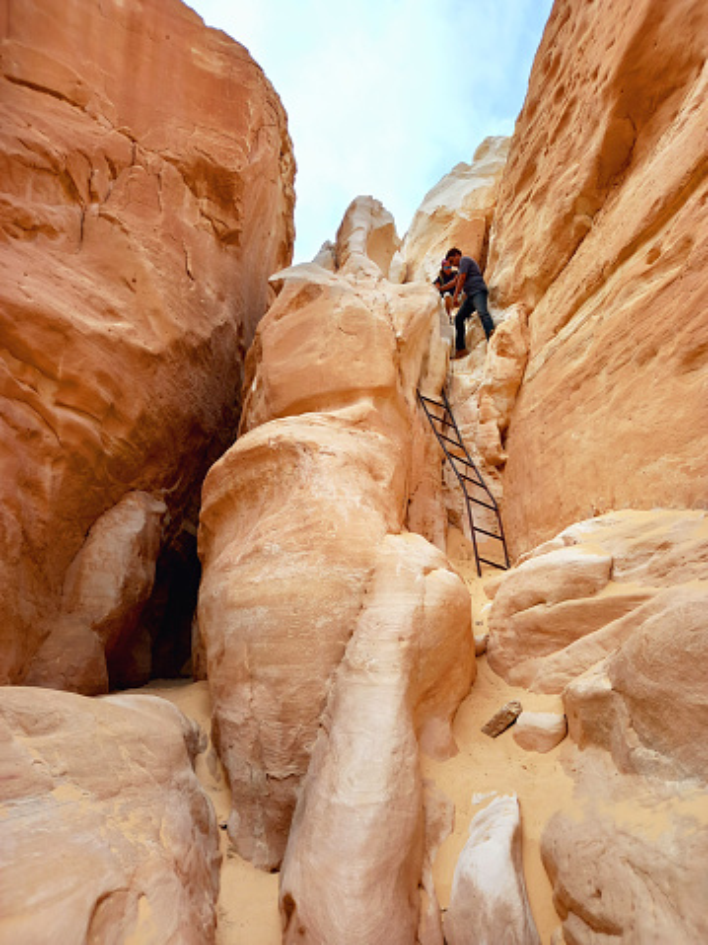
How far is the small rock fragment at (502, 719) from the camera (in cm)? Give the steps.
Endpoints: (486, 735), (520, 703)
Real size: about 25.1 cm
Size in pixels = sqrt((520 - 486)^2 + (735 - 703)^2) = 47 px
Focal length: about 500 px
Depth = focal length * real size / size in pixels = 500 * 25.1 / 47 = 267.0 cm
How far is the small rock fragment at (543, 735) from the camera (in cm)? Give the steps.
Endpoints: (512, 732), (566, 732)
Real size: about 26.3 cm
Size in pixels = 566 - 512 = 54 px
Depth = focal length * real size / size in pixels = 500 * 26.3 / 54 = 243.5 cm
